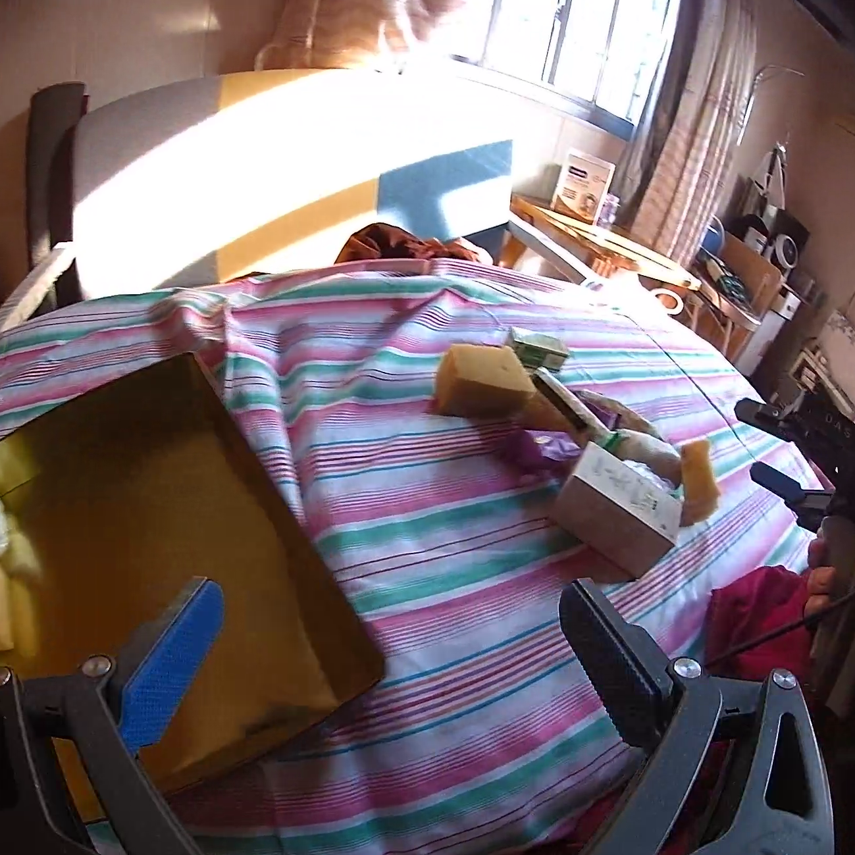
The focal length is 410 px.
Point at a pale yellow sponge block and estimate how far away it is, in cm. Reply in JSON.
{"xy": [482, 382], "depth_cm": 32.5}
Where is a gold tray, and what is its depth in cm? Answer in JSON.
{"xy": [135, 488], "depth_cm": 26.0}
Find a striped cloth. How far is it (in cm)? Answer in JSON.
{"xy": [482, 741], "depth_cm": 18.2}
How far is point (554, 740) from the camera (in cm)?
18.3
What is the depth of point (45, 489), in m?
0.243
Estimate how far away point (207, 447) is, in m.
0.294
